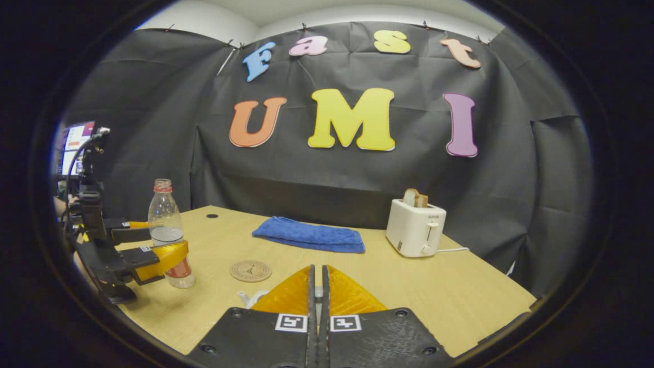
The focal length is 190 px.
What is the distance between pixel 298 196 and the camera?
73.0 centimetres

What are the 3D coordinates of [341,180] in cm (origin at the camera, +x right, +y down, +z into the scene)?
(5.6, -1.7, 69.0)

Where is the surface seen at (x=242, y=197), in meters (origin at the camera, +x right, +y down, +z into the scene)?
(-0.405, 0.073, 0.799)

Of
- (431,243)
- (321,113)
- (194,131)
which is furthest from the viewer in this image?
(194,131)

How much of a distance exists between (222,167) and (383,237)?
2.692 ft

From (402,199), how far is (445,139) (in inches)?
12.19

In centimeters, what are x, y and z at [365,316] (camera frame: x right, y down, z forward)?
(1.9, 7.1, 6.3)

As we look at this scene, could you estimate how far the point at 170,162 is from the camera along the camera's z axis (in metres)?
0.692

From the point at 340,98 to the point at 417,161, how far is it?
0.432 meters

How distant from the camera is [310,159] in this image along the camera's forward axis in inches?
28.38

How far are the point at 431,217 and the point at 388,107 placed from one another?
1.647ft

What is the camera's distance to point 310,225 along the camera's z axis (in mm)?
637

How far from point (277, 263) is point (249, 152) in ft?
1.971

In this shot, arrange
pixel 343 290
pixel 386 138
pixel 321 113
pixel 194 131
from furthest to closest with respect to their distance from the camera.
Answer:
pixel 194 131 → pixel 321 113 → pixel 386 138 → pixel 343 290

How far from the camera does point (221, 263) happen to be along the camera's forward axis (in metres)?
0.334

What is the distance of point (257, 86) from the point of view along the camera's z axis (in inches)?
32.37

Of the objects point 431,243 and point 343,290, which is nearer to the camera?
point 343,290

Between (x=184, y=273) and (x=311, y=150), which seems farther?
(x=311, y=150)

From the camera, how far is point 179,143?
734 millimetres

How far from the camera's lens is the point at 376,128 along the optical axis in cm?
65.4

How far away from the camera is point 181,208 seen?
2.471 feet

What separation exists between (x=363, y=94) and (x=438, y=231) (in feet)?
2.100

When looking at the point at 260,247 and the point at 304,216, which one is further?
the point at 304,216
